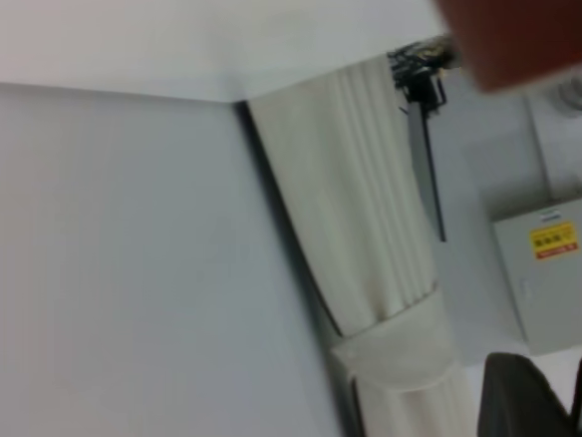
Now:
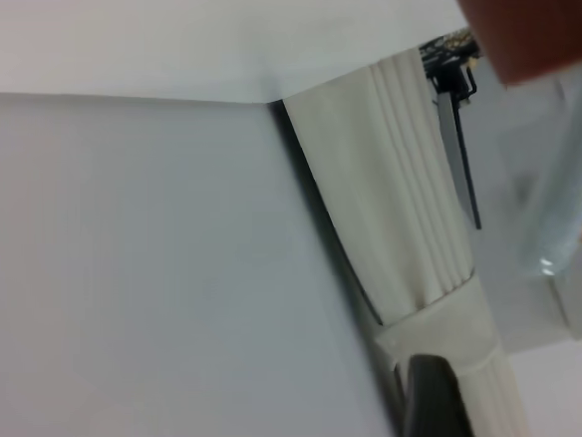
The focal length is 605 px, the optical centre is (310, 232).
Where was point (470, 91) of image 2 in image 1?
[440, 102]
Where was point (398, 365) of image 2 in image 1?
[355, 378]
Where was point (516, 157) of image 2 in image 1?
[482, 170]
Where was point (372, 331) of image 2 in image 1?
[330, 342]
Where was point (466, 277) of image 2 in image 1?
[428, 291]
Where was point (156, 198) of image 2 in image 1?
[104, 197]
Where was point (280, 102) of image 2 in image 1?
[245, 103]
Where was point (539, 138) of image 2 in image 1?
[505, 153]
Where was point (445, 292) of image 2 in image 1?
[407, 305]
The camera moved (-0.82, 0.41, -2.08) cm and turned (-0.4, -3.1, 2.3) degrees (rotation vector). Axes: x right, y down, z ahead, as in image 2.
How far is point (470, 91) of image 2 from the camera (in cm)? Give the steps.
Match in image 1: (440, 102)
Lens distortion: small
With the camera's turn undone = (440, 102) rotated by (0.4, 3.1, -2.3) degrees = (469, 90)
Disparity in x = 469 - 470 = -1 px, too small to triangulate
Depth by eye ≈ 188.7 cm
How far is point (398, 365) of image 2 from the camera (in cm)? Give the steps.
Match in image 1: (355, 378)
Lens distortion: small
With the camera's turn undone = (355, 378) rotated by (0.4, 3.1, -2.3) degrees = (394, 372)
Disparity in y = 372 - 365 = 7 px, too small to triangulate
Depth by eye ≈ 76.5 cm
